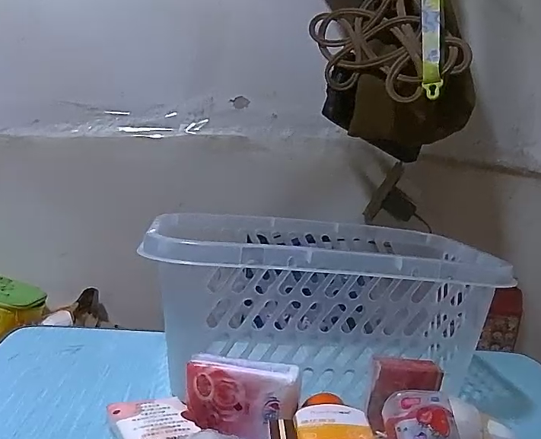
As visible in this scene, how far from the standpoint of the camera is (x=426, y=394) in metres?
0.29

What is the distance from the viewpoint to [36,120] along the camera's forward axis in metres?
1.20

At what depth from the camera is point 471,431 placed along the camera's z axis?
0.30 metres

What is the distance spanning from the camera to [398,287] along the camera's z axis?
391 millimetres

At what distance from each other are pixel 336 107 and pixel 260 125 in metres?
0.24

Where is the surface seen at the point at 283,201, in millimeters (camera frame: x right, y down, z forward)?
(28, -40, 1226)

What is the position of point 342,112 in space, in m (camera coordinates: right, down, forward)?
(0.130, -0.197, 1.020)

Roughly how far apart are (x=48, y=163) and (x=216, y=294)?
3.157 feet

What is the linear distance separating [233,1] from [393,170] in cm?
50.3

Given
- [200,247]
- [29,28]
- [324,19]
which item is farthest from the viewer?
[29,28]

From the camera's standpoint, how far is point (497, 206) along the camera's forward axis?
1.23 m

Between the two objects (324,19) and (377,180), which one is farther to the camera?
(377,180)

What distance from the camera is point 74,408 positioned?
38.4 centimetres

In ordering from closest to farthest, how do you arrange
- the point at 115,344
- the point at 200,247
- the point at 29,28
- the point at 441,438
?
the point at 441,438 → the point at 200,247 → the point at 115,344 → the point at 29,28

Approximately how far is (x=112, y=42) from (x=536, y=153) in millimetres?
975

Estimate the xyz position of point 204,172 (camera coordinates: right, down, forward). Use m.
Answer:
(-0.140, -0.104, 1.215)

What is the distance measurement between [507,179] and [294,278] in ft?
3.29

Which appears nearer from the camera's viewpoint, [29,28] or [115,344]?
[115,344]

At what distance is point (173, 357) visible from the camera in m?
0.41

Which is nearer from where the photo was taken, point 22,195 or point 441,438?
point 441,438

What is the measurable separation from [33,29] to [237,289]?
1.07 meters

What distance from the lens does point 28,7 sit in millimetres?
1173

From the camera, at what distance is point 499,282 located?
39.6cm
